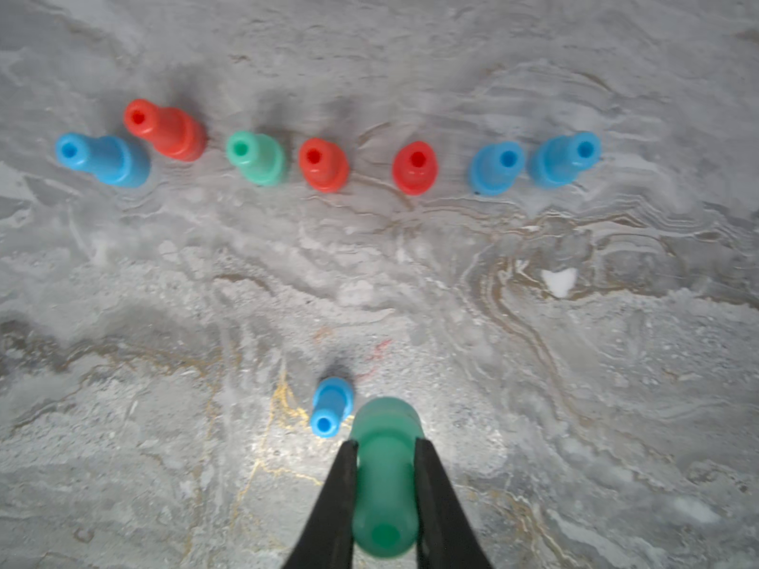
Is the small blue plastic stamp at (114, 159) narrow enough for gripper fingers that max out at 0.97 cm? (yes/no)
no
To get to the green cap at (256, 155), must the small blue plastic stamp move right or left in the picture?
right
